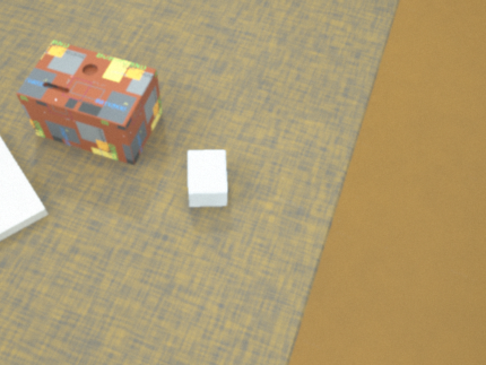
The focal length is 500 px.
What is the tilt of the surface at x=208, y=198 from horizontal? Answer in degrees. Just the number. 89
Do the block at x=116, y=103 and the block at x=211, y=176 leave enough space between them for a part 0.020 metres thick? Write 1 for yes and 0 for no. 1
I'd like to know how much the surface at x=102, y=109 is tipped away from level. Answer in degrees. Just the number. 0
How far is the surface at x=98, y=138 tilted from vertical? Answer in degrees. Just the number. 0
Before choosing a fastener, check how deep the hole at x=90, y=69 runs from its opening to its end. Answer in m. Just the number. 0.004
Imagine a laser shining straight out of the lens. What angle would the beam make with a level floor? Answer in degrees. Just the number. 59
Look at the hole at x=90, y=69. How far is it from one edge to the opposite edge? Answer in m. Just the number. 0.011
